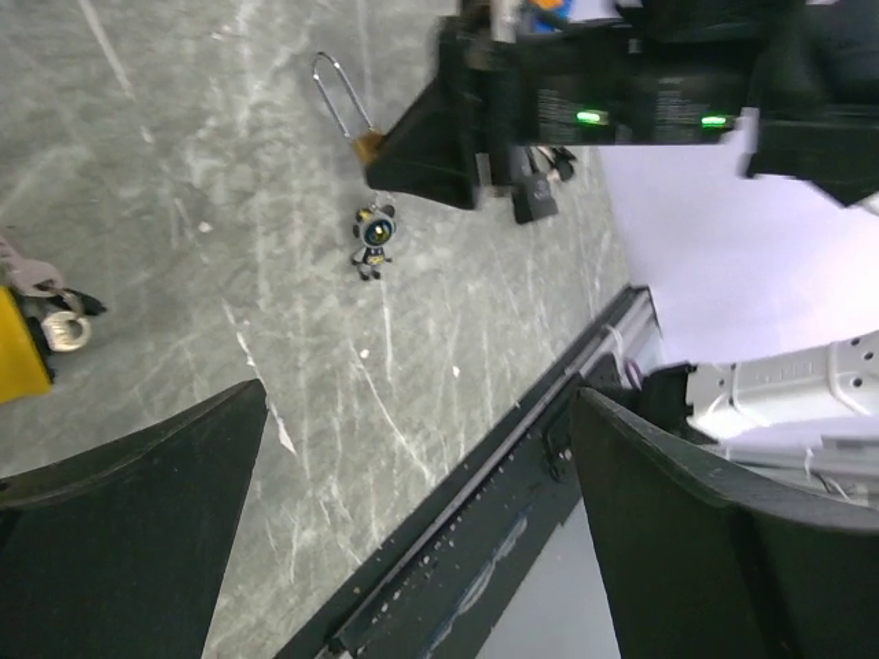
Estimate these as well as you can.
The arm's lateral step to align the jaws with the key at (69, 330) is 16 cm to the left.
Along where the gripper points, the separation between its tips and the key at (69, 330) is 7 cm.
